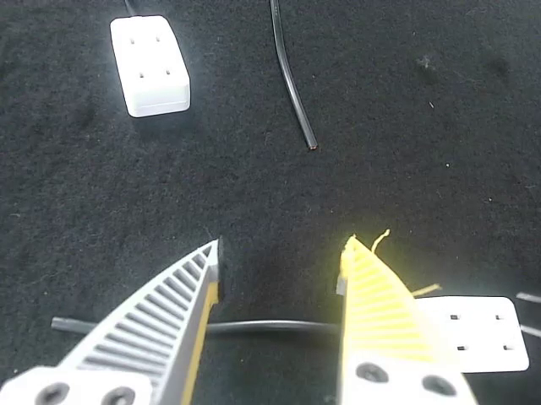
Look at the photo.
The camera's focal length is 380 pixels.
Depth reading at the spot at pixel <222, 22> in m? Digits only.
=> 0.230
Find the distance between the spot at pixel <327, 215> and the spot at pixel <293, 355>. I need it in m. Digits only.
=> 0.066
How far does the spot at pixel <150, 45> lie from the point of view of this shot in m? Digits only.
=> 0.182
